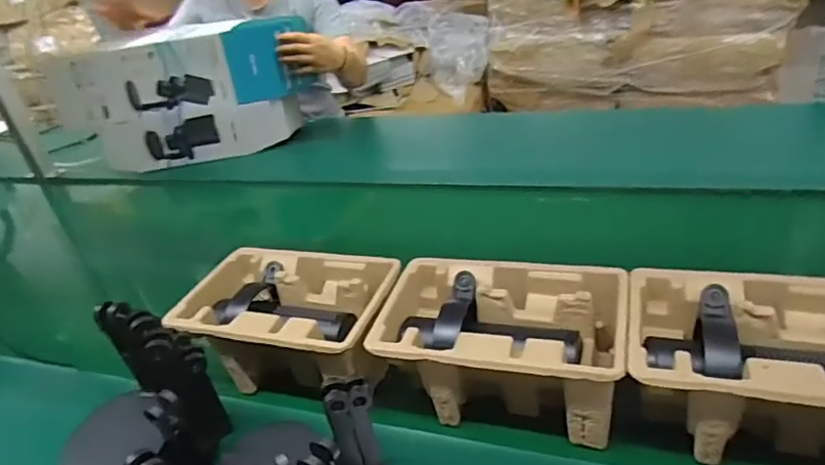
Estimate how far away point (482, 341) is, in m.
0.51
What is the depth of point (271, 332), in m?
0.58
